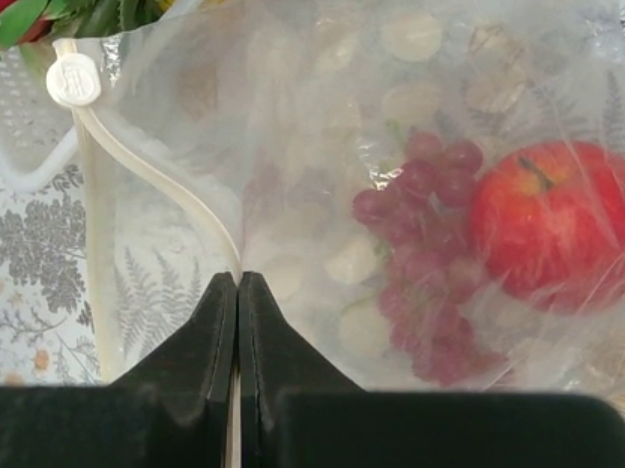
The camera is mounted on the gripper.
Between pixel (3, 213) and pixel (421, 126), the one that comes first in depth is pixel (421, 126).
The depth of pixel (516, 110) is 31.3 cm.
The image puts pixel (535, 185) at a depth of 28.5 cm.
Measured from the camera, pixel (586, 87) is 31.0 cm away.
The depth of pixel (535, 72) is 31.4 cm.
